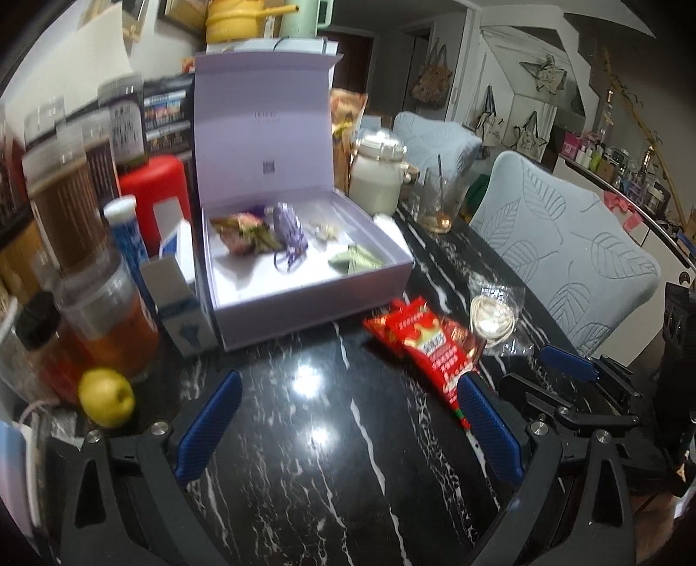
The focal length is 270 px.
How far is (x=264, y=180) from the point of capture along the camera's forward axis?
37.0 centimetres

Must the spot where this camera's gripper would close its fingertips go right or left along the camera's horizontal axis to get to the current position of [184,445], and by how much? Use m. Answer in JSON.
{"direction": "left", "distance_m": 0.048}

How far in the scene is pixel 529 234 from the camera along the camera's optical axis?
45.2 cm

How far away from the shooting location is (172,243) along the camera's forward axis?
0.22 meters

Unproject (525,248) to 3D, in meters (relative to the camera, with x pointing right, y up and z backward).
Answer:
(0.371, 0.095, -0.460)

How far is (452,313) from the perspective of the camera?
0.33 meters

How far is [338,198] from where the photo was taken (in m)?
0.42

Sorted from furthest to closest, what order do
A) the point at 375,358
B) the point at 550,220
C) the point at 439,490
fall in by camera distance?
the point at 550,220
the point at 375,358
the point at 439,490

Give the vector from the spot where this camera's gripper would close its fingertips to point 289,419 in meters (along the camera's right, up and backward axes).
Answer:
(-0.048, -0.071, -0.074)

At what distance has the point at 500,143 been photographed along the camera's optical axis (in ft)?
5.71

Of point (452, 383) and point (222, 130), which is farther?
point (222, 130)

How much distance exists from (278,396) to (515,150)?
2623mm

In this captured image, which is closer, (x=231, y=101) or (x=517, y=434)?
(x=517, y=434)

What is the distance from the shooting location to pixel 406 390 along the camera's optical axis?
0.786ft

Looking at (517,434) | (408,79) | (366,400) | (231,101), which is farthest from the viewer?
(408,79)

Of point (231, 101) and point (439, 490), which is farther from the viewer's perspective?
point (231, 101)

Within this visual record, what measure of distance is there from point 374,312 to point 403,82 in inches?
131.02

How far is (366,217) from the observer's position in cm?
36.6

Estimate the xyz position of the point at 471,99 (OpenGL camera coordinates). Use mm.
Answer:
(943, 1480, -1454)

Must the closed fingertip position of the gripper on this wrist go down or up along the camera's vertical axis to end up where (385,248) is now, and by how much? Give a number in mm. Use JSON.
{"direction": "up", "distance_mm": 95}

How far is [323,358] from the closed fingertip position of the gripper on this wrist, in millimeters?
130

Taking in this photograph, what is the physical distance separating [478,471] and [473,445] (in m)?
0.03

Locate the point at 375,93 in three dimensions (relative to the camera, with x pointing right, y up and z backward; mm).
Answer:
(390, 2751, -2891)

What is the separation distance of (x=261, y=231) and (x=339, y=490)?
31.0cm

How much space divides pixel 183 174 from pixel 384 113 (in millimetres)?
3511

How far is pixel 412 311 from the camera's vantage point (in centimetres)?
27.3

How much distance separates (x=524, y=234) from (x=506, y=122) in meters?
2.07
